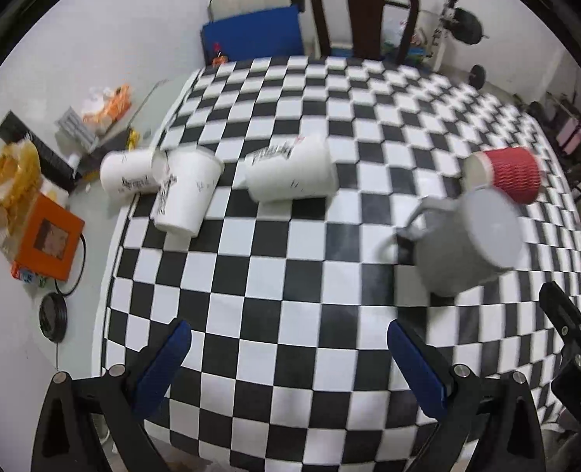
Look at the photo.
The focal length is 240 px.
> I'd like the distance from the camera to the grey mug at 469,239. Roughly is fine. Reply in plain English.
The camera is separated from the grey mug at 469,239 by 13 centimeters.
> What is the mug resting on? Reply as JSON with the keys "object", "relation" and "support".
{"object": "mug", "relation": "on", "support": "table"}
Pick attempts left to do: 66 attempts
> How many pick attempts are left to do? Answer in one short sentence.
There are 66 attempts left to do.
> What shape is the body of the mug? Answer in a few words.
Roughly cylindrical
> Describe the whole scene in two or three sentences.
A table with a black and white checkered top holds a grey mug and several small items, most of them white and one red. Dark gripper fingers reach in from the bottom of the view. Around the table there is a pale floor with assorted clutter, including an orange object on the left.
